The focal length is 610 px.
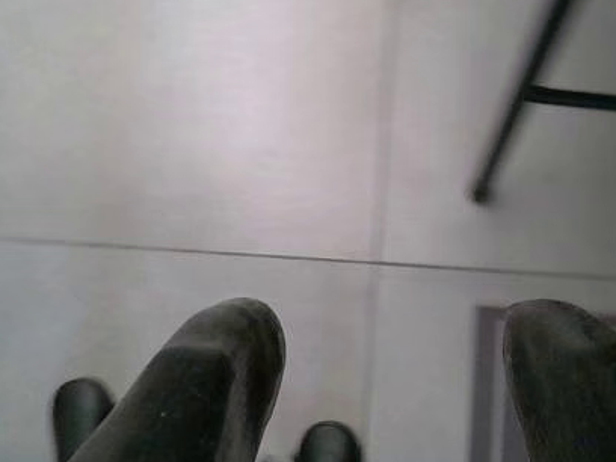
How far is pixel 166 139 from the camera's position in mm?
690

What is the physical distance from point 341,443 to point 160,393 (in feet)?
1.91

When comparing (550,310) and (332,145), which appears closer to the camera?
(550,310)

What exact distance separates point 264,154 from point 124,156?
15.5 cm

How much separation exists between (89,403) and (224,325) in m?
0.62

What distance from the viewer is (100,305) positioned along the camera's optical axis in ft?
2.20

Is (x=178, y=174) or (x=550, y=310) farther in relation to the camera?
(x=178, y=174)

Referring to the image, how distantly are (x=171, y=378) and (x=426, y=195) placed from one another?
0.60 meters

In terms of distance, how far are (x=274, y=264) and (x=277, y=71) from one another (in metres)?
0.21

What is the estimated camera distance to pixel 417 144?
66.0 cm

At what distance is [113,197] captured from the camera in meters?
0.69

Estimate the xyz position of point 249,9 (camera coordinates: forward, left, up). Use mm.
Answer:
(704, 64, 248)

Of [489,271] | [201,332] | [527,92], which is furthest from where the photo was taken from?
[489,271]

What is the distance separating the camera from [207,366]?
72mm

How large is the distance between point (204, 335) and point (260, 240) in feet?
1.92

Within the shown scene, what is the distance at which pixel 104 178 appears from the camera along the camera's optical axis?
2.267ft

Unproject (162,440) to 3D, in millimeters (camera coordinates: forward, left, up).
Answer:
(61, 14, -21)

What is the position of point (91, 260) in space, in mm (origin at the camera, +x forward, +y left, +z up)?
(680, 233, -32)

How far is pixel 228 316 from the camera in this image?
8.9cm

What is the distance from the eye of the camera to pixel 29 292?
684 mm

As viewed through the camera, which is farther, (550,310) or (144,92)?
(144,92)

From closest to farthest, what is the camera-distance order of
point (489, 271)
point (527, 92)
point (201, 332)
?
point (201, 332) → point (527, 92) → point (489, 271)

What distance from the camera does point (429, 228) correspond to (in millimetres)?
647
